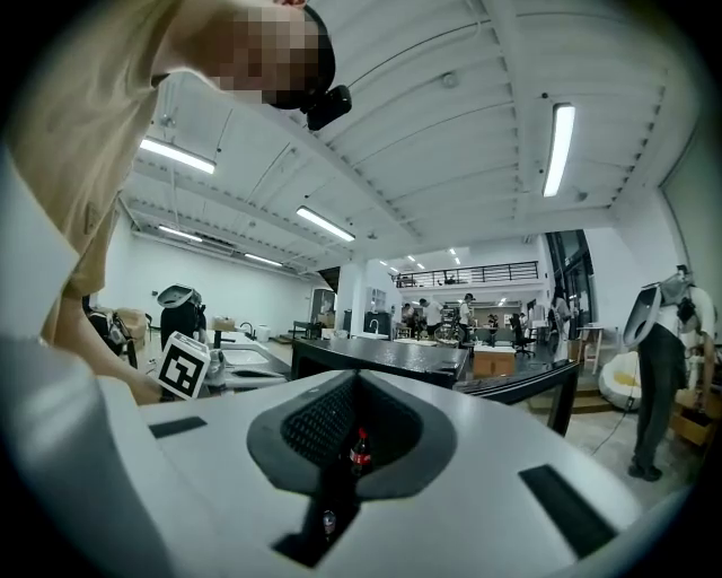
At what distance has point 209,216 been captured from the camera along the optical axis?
10.729 ft

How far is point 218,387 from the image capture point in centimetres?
18.1

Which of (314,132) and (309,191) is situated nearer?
(314,132)

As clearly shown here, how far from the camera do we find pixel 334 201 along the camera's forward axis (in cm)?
277.9

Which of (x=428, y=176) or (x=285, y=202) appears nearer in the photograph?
(x=428, y=176)

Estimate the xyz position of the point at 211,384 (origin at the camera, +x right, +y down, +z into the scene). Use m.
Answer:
(-0.209, 0.139, 0.175)

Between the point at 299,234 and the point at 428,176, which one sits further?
the point at 299,234

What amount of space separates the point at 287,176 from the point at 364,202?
1321mm

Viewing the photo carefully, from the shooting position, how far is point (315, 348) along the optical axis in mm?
397

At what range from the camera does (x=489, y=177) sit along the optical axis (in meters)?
1.745

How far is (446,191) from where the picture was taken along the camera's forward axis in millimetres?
2208

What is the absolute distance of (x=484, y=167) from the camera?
162.1 centimetres

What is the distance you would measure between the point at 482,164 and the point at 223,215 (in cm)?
508.0

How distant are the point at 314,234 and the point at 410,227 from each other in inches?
89.75

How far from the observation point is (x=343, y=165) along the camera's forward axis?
6.197ft

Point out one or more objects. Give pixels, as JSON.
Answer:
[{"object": "soda bottle", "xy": [359, 450]}]

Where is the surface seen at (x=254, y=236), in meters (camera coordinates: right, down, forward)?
(-2.978, -1.418, 4.303)

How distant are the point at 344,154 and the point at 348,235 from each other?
5.201ft
